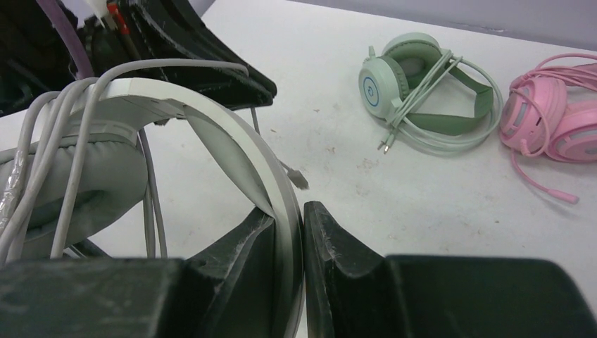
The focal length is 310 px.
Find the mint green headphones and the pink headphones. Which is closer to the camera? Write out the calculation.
Mint green headphones: at (400, 75), depth ≈ 47.4 cm
Pink headphones: at (548, 126), depth ≈ 37.9 cm
Comparison: 37.9 < 47.4
Closer to the camera: pink headphones
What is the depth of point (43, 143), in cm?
12.9
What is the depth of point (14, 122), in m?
0.142
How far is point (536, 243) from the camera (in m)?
0.407
